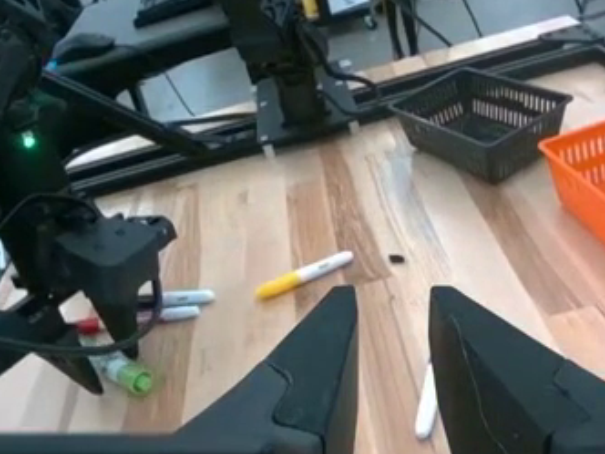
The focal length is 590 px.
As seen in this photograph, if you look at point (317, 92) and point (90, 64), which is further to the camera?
point (90, 64)

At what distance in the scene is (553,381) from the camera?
0.07 metres

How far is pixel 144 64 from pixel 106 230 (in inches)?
29.13

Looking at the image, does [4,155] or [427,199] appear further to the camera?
[427,199]

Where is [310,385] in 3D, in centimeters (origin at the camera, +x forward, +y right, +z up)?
(7.0, 0.1, -1.8)

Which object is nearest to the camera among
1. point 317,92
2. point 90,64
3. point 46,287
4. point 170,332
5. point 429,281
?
point 46,287

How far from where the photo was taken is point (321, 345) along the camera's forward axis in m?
0.08

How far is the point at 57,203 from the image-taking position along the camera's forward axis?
0.41m

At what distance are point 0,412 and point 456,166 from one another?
0.45 m

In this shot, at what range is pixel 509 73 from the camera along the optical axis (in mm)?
701

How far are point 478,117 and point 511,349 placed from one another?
2.011 feet

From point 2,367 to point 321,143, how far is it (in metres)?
0.43

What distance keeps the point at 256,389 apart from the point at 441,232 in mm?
463

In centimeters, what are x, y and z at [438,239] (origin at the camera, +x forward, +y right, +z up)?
(50.6, 11.7, -1.1)

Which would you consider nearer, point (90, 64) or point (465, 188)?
point (465, 188)

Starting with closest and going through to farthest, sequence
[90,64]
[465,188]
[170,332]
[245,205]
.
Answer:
[170,332]
[465,188]
[245,205]
[90,64]

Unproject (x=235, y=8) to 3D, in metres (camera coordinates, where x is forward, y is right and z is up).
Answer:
(0.613, -0.069, 0.228)

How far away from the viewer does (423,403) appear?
371 millimetres

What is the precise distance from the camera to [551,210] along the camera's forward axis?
1.627 ft

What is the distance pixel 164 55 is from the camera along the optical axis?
1.08 metres

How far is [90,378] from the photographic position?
45.0cm

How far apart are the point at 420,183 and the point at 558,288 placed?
196 mm

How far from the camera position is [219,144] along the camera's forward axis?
73.4 centimetres
